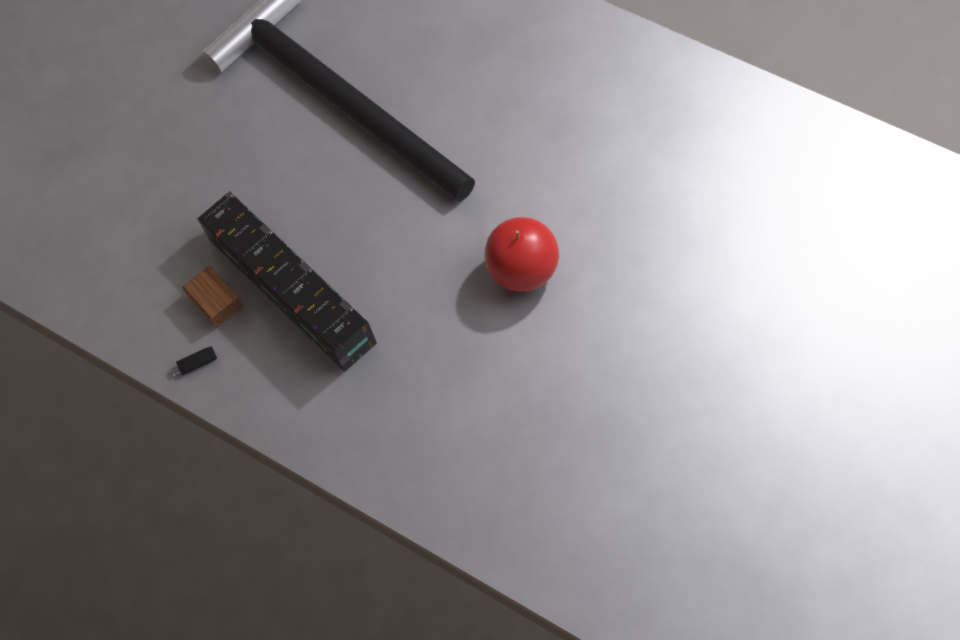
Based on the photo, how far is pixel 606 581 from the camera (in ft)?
4.275

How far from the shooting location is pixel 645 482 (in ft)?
4.381

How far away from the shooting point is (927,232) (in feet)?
4.606

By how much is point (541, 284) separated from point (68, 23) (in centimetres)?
57.3

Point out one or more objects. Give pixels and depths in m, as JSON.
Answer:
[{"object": "hammer", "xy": [333, 91], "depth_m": 1.513}, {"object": "box", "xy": [288, 281], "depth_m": 1.407}]

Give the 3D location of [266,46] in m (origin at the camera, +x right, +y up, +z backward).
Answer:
(-0.203, 0.260, -1.549)

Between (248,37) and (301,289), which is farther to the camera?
(248,37)

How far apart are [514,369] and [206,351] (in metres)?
0.272

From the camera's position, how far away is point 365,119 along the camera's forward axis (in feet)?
4.910

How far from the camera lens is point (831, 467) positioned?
132.2cm

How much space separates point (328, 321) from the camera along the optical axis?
1.386 metres

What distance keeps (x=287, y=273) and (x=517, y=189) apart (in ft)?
0.733

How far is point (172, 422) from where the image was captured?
210.3 centimetres

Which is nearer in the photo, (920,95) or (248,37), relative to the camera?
(248,37)

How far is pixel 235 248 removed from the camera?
142.8cm

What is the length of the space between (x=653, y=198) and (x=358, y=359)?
299 mm

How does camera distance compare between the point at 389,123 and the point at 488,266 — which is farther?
the point at 389,123

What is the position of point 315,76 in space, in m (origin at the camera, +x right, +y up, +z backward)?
(-0.154, 0.228, -1.522)
